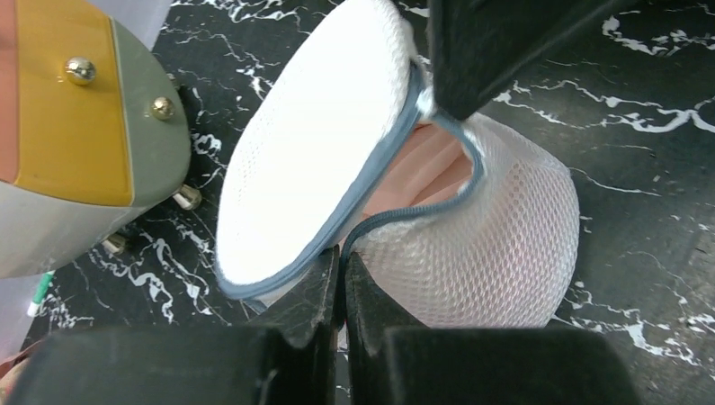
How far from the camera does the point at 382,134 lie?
0.132 m

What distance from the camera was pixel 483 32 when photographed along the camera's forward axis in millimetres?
106

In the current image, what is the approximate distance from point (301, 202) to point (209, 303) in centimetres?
27.5

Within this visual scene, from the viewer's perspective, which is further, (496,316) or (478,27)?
(496,316)

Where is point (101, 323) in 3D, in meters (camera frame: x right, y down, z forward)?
(-0.308, 0.145, 0.451)

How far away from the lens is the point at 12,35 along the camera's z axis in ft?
0.928

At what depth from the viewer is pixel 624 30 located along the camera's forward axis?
0.266 metres

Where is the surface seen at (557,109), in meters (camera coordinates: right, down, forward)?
(0.140, -0.065, 0.275)

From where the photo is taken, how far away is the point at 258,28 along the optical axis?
0.425m

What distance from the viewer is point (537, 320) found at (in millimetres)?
188

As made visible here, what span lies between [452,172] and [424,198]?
0.018 metres

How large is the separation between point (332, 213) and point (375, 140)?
0.095 feet

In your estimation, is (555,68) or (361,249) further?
(555,68)

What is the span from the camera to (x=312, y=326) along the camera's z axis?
7.5 centimetres

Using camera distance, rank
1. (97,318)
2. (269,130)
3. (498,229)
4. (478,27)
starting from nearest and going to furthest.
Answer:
1. (478,27)
2. (498,229)
3. (269,130)
4. (97,318)

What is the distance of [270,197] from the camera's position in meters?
0.182

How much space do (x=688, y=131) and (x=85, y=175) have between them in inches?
16.16

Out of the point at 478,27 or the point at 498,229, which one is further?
the point at 498,229

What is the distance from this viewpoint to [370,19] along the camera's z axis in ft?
0.494

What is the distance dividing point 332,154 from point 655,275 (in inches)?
8.39

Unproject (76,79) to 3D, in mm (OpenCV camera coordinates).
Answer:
(-229, -100, 310)

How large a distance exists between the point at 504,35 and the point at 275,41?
1.154ft

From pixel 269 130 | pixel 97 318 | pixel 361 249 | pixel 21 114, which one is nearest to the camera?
pixel 361 249
